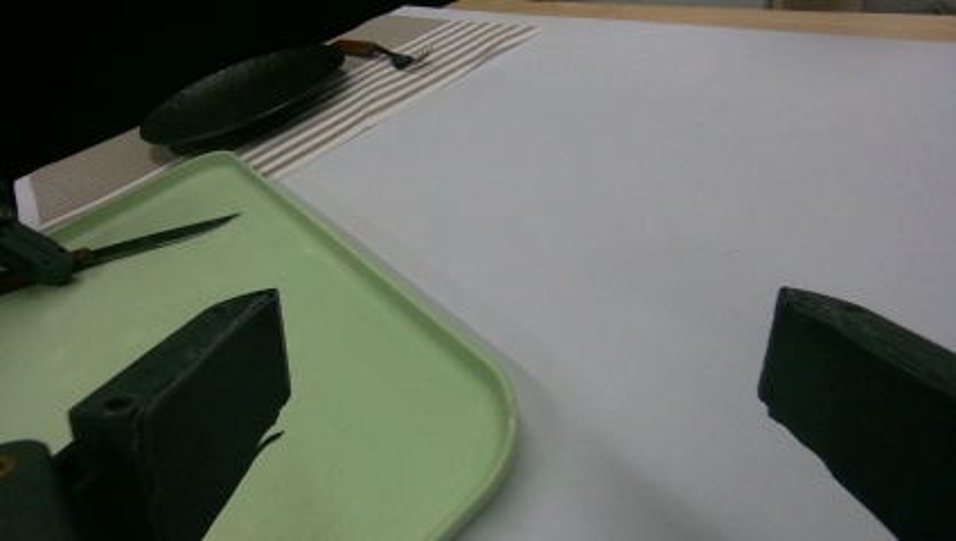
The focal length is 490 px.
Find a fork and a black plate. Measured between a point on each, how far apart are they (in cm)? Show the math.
Fork: pixel (357, 48), depth ≈ 54.6 cm
Black plate: pixel (253, 95), depth ≈ 49.8 cm
Difference across the image ≈ 11.7 cm
Depth difference = 54.6 - 49.8 = 4.8 cm
Total distance = sqrt(difference across the image^2 + depth difference^2) = sqrt(11.7^2 + 4.8^2) = 12.6 cm
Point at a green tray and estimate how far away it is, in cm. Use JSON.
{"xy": [386, 465], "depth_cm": 16.8}
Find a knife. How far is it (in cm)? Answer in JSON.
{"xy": [89, 258], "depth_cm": 32.1}
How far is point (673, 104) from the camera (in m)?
0.317
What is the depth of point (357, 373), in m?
0.201
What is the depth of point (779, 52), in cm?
33.9
